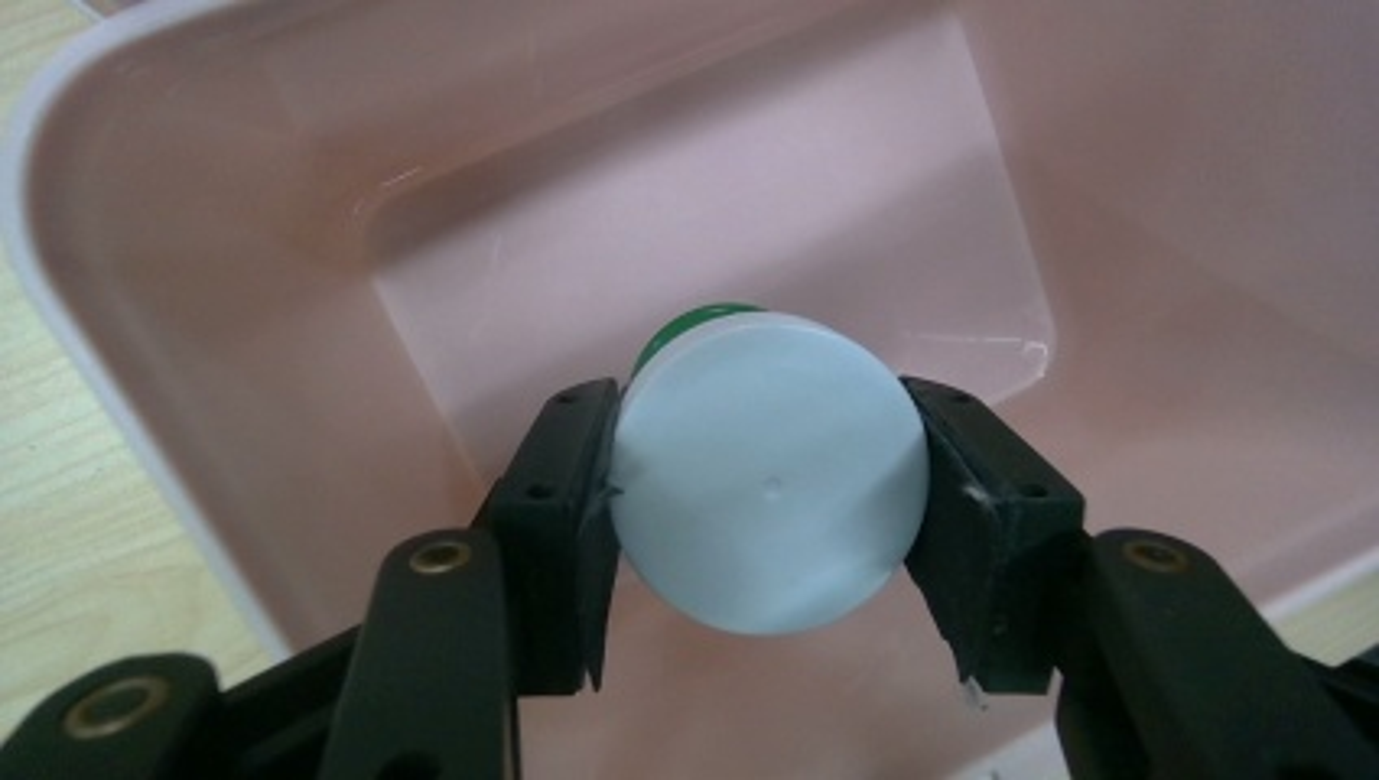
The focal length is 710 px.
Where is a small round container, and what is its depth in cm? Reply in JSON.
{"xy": [769, 479], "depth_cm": 9.0}
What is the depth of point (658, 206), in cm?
22.0
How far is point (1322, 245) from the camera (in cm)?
16.1
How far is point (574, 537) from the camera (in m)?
0.073
